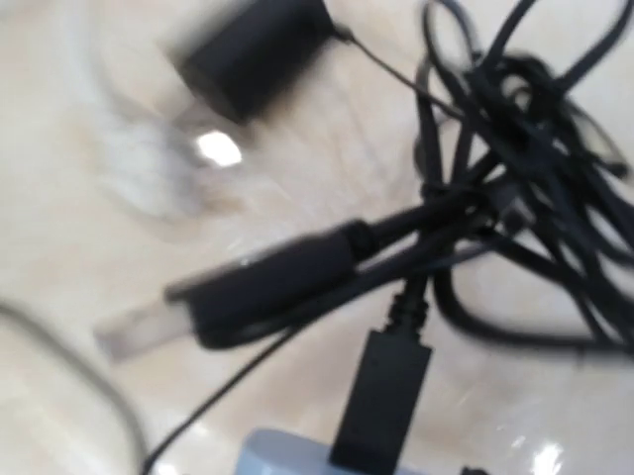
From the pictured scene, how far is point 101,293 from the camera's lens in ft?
0.555

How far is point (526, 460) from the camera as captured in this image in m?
0.162

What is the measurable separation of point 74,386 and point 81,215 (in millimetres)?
61

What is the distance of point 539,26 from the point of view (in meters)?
0.201

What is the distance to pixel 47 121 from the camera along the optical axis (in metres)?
0.182

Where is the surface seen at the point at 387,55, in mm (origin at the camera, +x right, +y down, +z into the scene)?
(30, -72, 193)

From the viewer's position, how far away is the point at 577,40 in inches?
7.89

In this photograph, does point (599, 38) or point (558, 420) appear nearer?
point (558, 420)

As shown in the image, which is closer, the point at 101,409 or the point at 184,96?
the point at 101,409

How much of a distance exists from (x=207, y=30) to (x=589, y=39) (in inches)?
6.53

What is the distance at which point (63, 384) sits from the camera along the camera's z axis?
16.1cm

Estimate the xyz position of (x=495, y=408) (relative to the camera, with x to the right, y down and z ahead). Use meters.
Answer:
(0.064, 0.060, 0.166)

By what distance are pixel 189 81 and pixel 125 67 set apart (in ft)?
0.120

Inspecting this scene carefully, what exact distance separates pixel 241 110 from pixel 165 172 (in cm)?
3.5

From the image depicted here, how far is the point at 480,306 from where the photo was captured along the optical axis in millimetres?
174

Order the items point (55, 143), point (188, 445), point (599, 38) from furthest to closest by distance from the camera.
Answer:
1. point (599, 38)
2. point (55, 143)
3. point (188, 445)

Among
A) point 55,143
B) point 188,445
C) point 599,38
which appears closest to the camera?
point 188,445

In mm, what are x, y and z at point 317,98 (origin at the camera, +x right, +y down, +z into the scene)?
(2, -53, 188)

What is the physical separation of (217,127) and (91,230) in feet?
0.195

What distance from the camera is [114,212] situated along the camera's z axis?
0.576 ft

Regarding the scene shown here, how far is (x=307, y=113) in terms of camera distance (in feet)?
0.612

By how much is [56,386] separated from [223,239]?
0.078 metres
